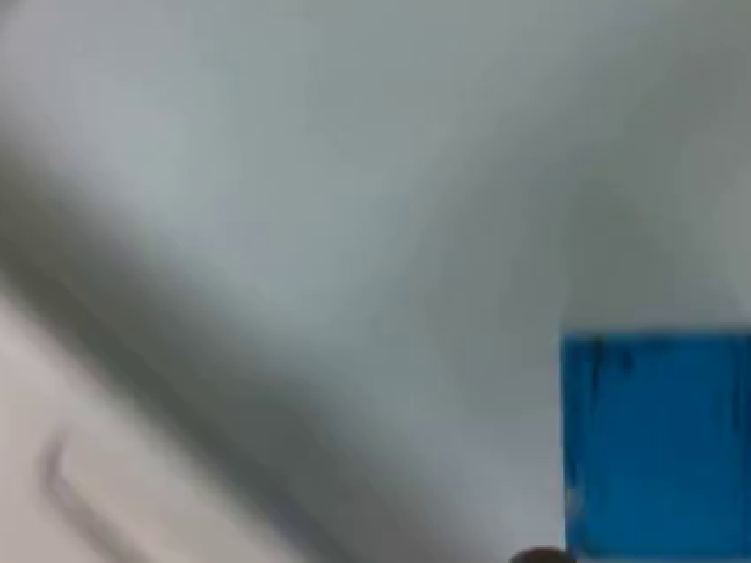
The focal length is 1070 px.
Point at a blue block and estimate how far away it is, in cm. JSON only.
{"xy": [683, 421], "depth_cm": 21.5}
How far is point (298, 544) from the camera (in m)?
0.269
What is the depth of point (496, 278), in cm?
27.8
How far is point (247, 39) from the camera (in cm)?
28.0
